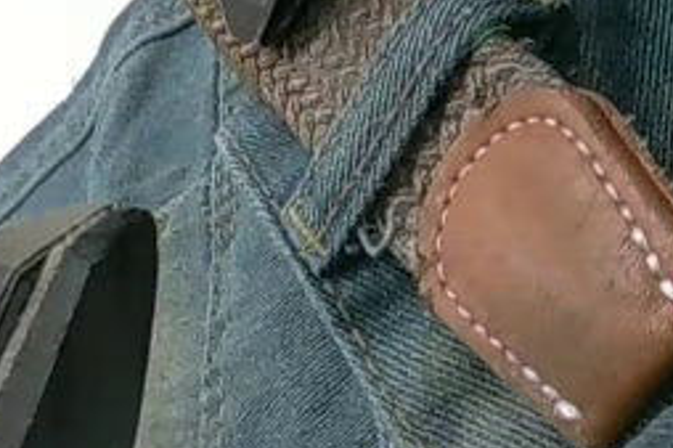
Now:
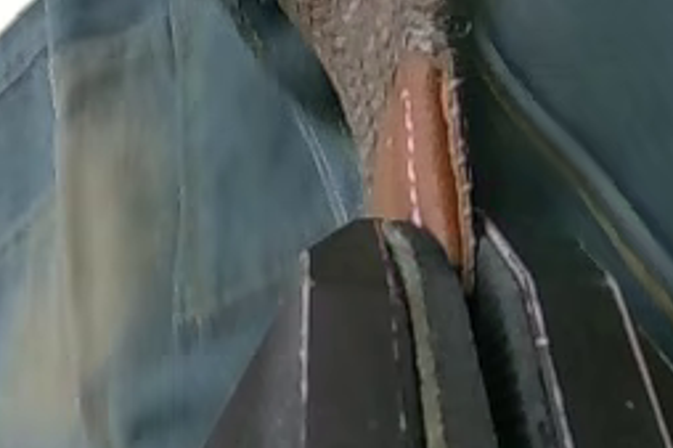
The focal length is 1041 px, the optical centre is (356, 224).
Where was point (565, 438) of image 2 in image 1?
on the gripper
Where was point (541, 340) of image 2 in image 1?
on the gripper
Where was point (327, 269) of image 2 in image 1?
on the gripper
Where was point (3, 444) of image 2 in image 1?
out of view
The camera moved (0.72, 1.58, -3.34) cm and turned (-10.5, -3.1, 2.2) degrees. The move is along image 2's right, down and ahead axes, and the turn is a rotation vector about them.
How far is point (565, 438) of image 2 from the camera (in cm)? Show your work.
Same point in image 1: it moves with the camera, so can't triangulate
Depth by eye ≈ 6.2 cm
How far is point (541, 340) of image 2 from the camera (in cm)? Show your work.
Same point in image 1: it moves with the camera, so can't triangulate
Depth by eye ≈ 6.8 cm
